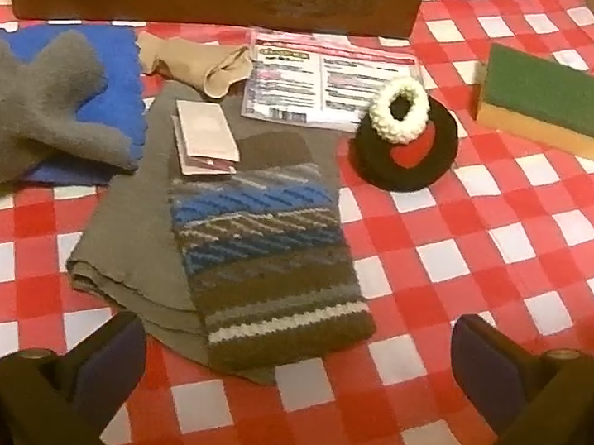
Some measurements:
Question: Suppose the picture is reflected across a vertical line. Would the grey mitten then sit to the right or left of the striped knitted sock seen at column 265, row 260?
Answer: Right.

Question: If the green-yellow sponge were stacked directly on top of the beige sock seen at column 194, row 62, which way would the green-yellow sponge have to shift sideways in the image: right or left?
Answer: Left.

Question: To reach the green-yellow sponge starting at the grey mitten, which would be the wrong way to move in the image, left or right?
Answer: Left.

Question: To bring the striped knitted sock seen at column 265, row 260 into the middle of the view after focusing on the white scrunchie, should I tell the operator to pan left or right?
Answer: Left.

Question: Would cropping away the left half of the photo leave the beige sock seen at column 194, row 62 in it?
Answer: No.

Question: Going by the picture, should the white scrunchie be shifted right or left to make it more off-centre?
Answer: Right.

